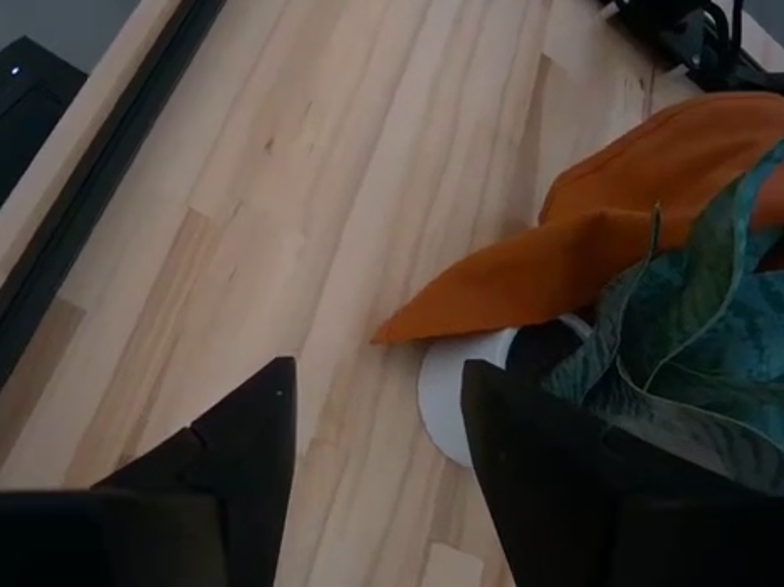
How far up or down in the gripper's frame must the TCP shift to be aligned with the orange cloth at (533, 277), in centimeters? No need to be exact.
down 3 centimeters
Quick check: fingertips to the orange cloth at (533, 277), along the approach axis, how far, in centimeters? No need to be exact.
17 centimeters
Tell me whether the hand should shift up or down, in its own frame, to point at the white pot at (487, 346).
down
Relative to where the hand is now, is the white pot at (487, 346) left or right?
right
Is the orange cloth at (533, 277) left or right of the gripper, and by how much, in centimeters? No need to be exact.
right 9 centimeters
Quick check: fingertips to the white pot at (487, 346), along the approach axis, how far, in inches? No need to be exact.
7 inches
